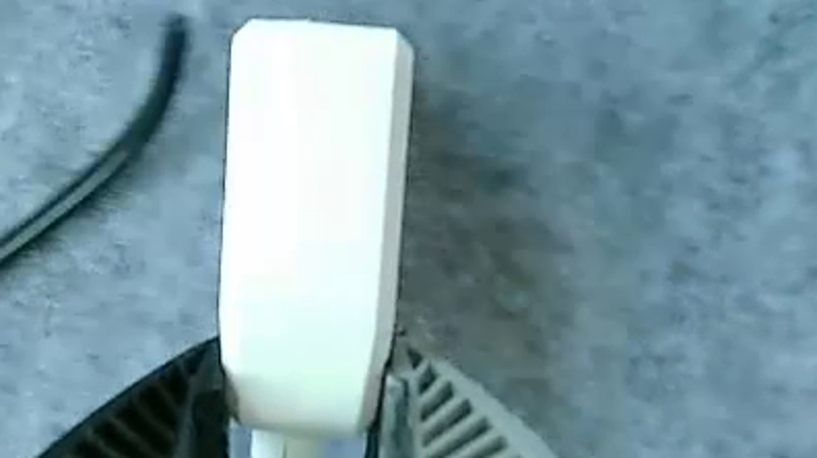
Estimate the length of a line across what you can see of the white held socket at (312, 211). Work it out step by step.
Real size ≈ 5.4 cm
Endpoints: (299, 448), (324, 24)
Size in the image = √((324 - 299)² + (448 - 24)²) = 425 px
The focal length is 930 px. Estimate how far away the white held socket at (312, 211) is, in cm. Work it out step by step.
Depth = focal length · real size / size in the image = 930 · 5.4 / 425 = 11.8 cm
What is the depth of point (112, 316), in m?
0.158
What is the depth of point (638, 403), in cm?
13.3
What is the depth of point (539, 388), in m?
0.137
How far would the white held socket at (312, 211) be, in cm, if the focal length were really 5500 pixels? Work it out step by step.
Depth = focal length · real size / size in the image = 5500 · 5.4 / 425 = 69.9 cm
